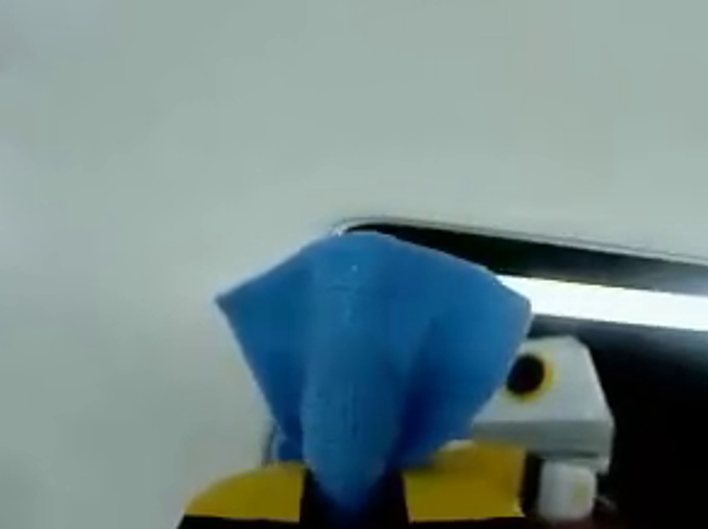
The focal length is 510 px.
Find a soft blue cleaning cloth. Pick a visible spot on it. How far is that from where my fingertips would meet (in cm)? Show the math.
Where the fingertips would meet: at (370, 446), depth ≈ 12.8 cm
Soft blue cleaning cloth: at (378, 336), depth ≈ 10.3 cm
Forward = object depth − fingertip depth = 10.3 − 12.8 = -2.5 cm
Right of the fingertips ≈ -0.1 cm
Down from the fingertips ≈ -3.5 cm
Total distance = √(forward² + right² + down²) = √((-2.5)² + (-0.1)² + (-3.5)²) = 4.3 cm
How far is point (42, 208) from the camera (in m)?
0.218
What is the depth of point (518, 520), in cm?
7.6
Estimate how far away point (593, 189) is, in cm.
13.1
